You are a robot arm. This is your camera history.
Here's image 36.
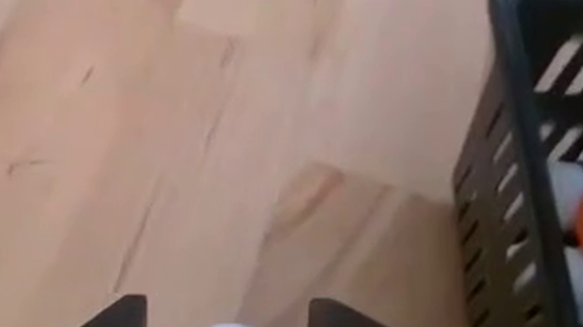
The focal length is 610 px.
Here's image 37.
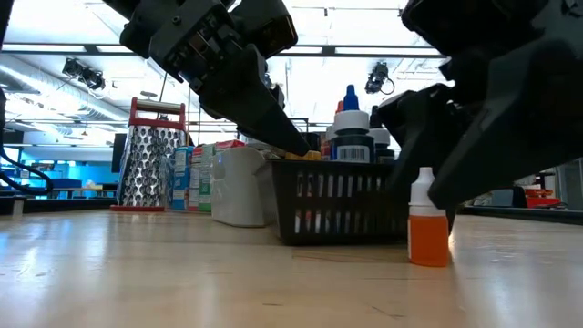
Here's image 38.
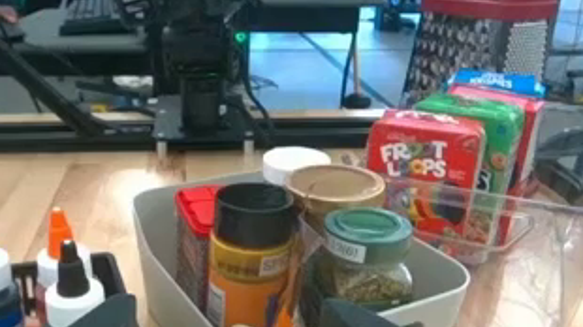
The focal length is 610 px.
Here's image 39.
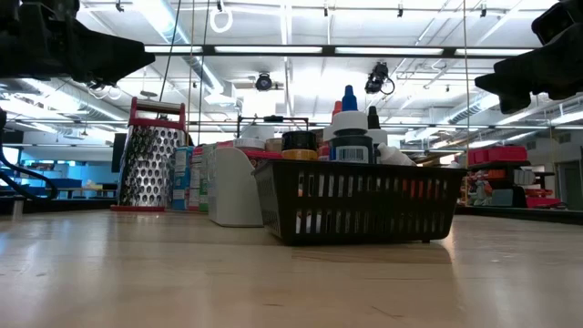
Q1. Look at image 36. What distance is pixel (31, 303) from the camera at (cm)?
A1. 13.1 centimeters

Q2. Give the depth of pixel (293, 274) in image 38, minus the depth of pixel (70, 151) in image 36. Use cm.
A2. 17.6 centimeters

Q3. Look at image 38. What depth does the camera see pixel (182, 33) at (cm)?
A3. 70.3 centimeters

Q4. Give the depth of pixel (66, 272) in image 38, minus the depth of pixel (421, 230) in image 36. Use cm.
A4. 9.9 centimeters

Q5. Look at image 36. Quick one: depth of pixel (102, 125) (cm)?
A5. 16.0 centimeters

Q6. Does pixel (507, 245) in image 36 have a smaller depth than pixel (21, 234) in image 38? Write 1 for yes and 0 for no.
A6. 1

